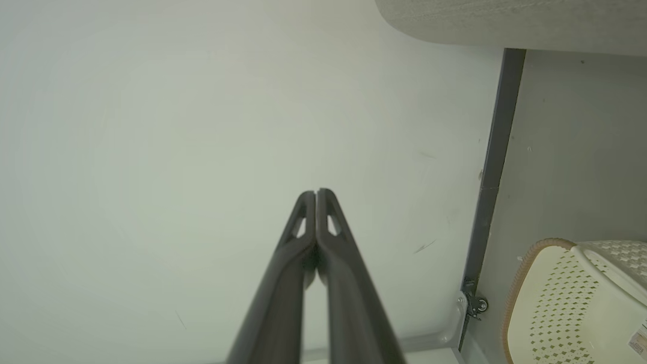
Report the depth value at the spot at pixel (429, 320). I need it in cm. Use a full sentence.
The camera sees the spot at pixel (429, 320) at a depth of 87.4 cm.

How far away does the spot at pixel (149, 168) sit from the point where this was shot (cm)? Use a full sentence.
Measured from the camera, the spot at pixel (149, 168) is 54.7 cm away.

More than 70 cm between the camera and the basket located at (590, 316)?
no

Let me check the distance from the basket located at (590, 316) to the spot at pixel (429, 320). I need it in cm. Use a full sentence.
From the basket located at (590, 316) to the spot at pixel (429, 320) it is 45.2 cm.

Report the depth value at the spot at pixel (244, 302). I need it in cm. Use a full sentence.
The spot at pixel (244, 302) sits 72.7 cm from the camera.

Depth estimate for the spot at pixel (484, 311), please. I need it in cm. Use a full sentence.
The spot at pixel (484, 311) sits 79.9 cm from the camera.

